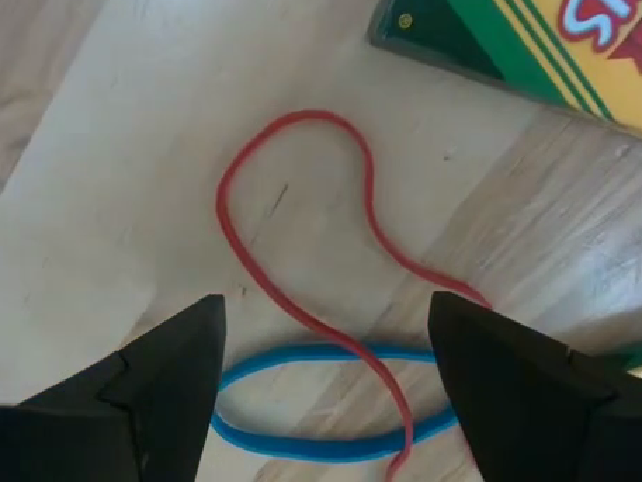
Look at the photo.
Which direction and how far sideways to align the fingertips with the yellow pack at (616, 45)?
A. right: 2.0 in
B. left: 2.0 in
A

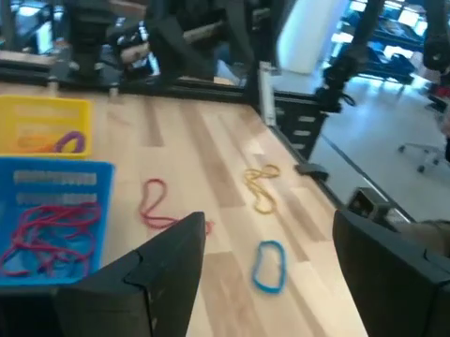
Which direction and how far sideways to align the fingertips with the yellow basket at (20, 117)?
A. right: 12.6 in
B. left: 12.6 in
B

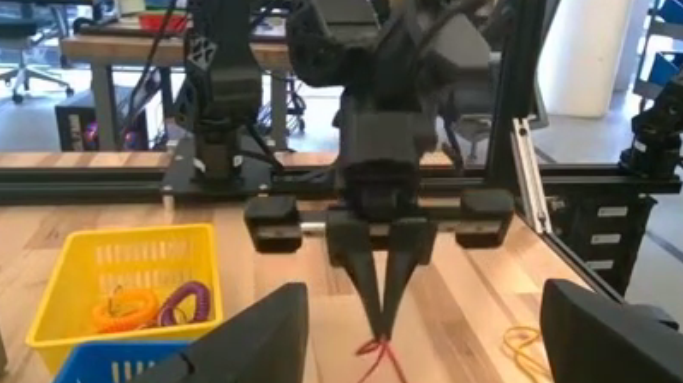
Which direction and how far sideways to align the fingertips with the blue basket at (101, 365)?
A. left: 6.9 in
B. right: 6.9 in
A

